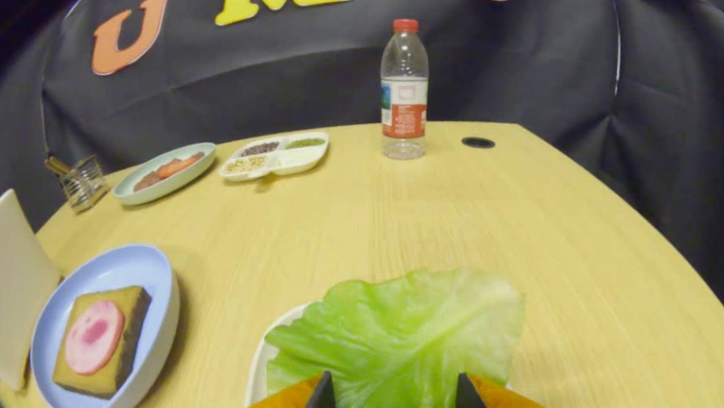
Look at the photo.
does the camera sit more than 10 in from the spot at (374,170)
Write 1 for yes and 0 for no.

1

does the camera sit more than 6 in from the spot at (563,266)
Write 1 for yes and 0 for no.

1

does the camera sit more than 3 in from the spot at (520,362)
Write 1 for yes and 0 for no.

1

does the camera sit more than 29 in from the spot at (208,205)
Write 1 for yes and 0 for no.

0

